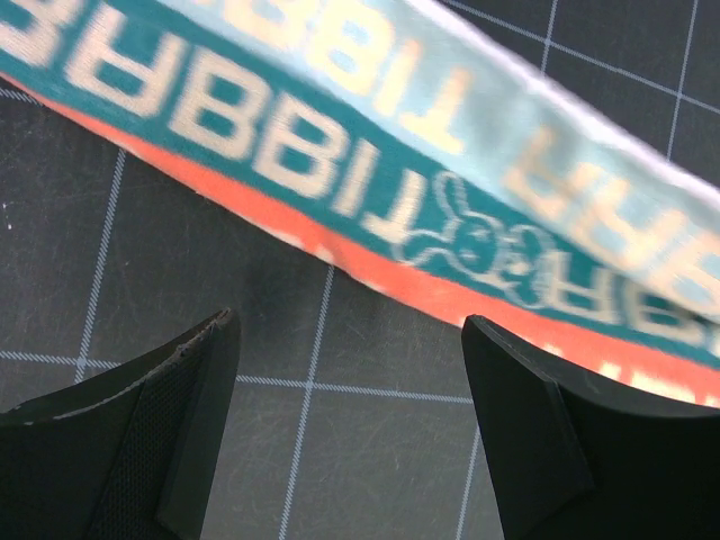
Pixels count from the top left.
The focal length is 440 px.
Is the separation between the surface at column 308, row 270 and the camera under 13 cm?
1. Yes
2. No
2. No
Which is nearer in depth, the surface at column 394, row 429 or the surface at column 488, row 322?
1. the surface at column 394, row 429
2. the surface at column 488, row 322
2. the surface at column 488, row 322
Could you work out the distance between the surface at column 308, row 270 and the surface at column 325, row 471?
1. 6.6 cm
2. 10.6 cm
2. 10.6 cm
